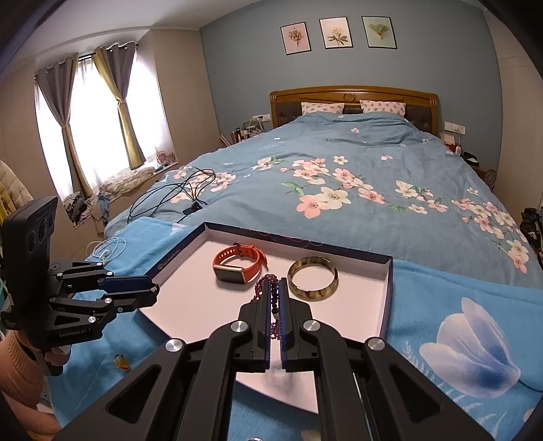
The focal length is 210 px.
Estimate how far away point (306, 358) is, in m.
0.065
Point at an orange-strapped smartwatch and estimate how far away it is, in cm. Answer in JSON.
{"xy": [227, 273], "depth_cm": 25.7}
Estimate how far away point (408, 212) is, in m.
0.468
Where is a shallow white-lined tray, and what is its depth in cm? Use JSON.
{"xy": [193, 304], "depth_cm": 24.5}
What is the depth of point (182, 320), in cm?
22.6
